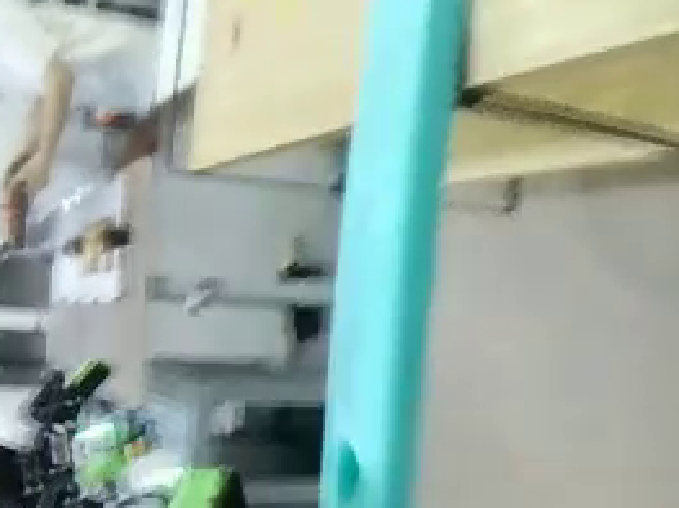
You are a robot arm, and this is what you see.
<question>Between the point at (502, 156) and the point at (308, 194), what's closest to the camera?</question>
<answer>The point at (502, 156)</answer>
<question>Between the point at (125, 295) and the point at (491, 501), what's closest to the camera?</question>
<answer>The point at (491, 501)</answer>
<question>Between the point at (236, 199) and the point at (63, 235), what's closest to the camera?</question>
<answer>The point at (63, 235)</answer>
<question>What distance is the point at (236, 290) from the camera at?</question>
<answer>About 7.5 feet</answer>
